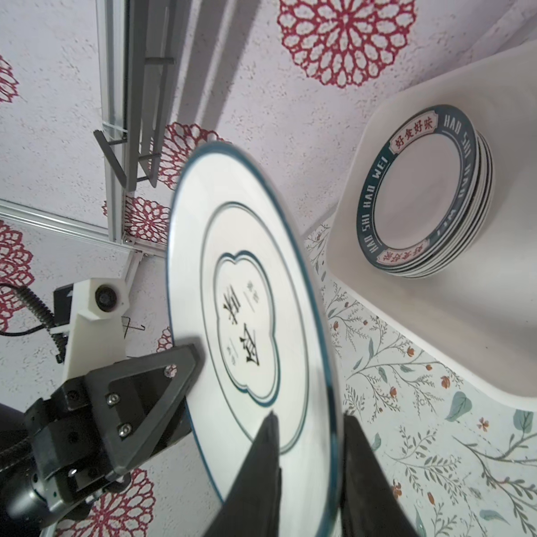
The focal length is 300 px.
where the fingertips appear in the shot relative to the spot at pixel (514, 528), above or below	above
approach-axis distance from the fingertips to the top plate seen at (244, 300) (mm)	64
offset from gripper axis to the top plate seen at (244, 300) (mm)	35 to the left, 5 up
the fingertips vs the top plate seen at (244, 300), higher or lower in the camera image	lower
